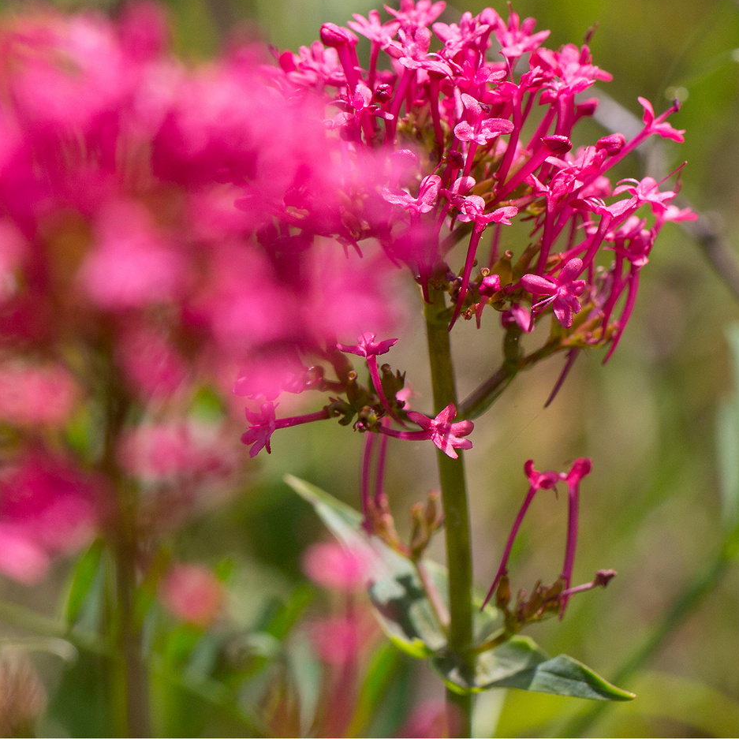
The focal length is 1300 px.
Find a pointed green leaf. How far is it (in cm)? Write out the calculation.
Location: (397, 580)
Opposite edges: (285, 476), (480, 641)
Apparent span = √((480 - 285)² + (641 - 476)²) = 255 px
Real span ≈ 2.4 cm
Depth = focal length × real span / apparent span = 1300 × 2.4 / 255 = 12.2 cm
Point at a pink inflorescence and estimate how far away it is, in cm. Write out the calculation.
Location: (471, 191)
Opposite edges: (440, 3), (560, 610)
Apparent span = √((560 - 440)² + (610 - 3)²) = 619 px
Real span ≈ 5.3 cm
Depth = focal length × real span / apparent span = 1300 × 5.3 / 619 = 11.1 cm
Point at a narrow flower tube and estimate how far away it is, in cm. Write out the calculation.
Location: (572, 520)
Opposite edges: (562, 617), (578, 458)
Apparent span = √((578 - 562)² + (617 - 458)²) = 160 px
Real span ≈ 1.4 cm
Depth = focal length × real span / apparent span = 1300 × 1.4 / 160 = 11.4 cm
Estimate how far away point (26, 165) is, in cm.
15.4
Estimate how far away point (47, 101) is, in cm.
15.9
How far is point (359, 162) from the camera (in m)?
0.110
